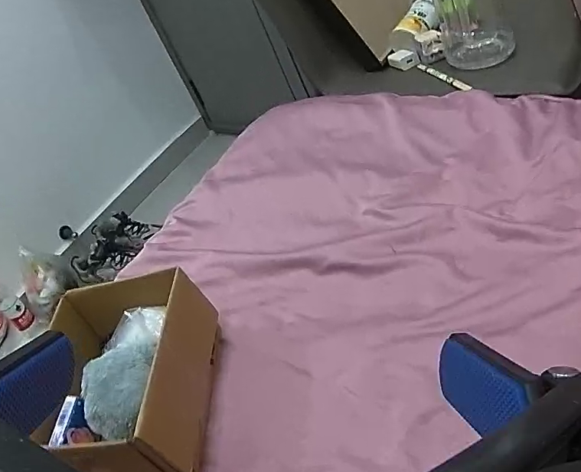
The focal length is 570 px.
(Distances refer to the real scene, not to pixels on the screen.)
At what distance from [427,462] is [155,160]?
5.288 feet

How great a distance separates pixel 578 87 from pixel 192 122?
1.48 meters

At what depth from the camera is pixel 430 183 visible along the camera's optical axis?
2.037 ft

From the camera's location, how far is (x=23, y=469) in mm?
61

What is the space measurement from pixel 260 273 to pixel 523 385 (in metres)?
0.54

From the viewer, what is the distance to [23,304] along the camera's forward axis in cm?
147.6

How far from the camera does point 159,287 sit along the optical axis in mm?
557

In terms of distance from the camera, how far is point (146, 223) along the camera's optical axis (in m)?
1.56

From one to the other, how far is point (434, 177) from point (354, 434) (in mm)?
315

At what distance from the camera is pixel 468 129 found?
659mm

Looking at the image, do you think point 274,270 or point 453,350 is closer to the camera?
point 453,350

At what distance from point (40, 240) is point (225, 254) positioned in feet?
3.70

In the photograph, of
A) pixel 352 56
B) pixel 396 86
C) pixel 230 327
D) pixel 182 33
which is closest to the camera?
pixel 230 327

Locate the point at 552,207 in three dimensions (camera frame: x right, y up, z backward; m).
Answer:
(0.255, 0.025, -0.516)

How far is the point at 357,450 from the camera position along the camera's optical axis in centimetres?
41.8

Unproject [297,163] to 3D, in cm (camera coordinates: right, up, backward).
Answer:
(0.9, 9.5, -75.2)

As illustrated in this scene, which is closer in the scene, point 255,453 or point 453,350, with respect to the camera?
point 453,350

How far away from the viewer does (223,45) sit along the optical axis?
5.481 feet

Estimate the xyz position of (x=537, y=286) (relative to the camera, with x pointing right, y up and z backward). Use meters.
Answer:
(0.212, -0.045, -0.458)

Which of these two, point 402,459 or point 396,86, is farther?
point 396,86

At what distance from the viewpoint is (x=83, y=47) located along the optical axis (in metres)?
1.59

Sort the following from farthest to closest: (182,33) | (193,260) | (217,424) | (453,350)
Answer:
1. (182,33)
2. (193,260)
3. (217,424)
4. (453,350)

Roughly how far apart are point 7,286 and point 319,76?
1.10 m
